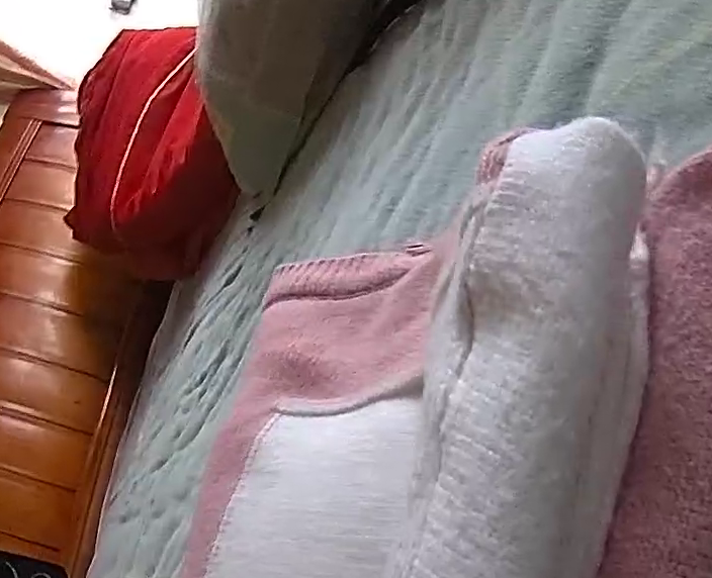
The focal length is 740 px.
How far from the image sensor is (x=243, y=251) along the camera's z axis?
2.893 feet

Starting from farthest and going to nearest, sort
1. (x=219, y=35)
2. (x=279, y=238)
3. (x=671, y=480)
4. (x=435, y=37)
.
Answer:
(x=219, y=35) > (x=279, y=238) > (x=435, y=37) > (x=671, y=480)

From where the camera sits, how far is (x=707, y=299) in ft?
0.32

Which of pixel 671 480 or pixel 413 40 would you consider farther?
pixel 413 40

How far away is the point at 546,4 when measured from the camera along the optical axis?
31.2 cm

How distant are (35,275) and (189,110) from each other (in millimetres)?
642

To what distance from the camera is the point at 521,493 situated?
0.297 ft

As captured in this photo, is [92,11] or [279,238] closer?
[279,238]

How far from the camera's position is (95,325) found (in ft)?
5.11

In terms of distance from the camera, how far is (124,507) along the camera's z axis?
1.03m

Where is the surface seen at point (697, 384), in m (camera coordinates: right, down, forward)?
(0.047, 0.011, 0.095)

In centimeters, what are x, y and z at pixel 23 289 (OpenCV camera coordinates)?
(-72.7, -2.4, 154.8)

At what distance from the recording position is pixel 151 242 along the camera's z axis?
1268 mm

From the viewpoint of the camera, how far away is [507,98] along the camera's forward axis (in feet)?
1.02

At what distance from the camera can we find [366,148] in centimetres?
52.6

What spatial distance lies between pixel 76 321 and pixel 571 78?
146.2 centimetres

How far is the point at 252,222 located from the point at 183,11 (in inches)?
65.48

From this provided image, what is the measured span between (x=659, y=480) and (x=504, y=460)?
0.90 inches

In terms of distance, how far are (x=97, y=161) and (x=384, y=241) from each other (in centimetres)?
110.6

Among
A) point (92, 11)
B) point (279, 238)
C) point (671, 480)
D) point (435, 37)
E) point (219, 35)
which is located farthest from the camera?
point (92, 11)

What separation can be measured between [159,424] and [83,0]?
167.6 cm

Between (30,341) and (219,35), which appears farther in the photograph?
(30,341)

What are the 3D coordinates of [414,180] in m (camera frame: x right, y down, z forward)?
(0.030, -0.057, 0.389)
